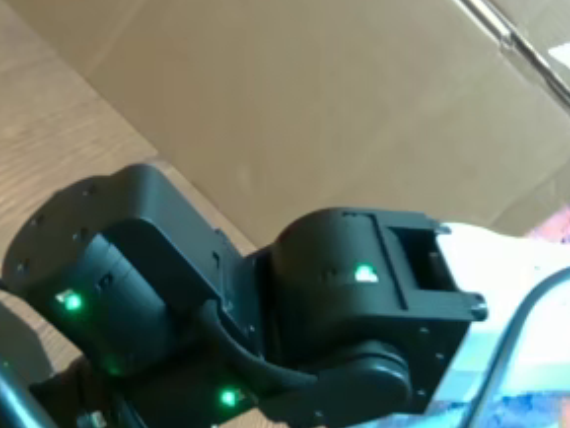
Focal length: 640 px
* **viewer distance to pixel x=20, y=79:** 0.82 m
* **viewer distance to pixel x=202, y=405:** 0.26 m
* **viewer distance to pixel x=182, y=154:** 0.97 m
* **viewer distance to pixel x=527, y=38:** 0.85 m
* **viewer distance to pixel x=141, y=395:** 0.26 m
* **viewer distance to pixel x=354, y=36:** 0.88 m
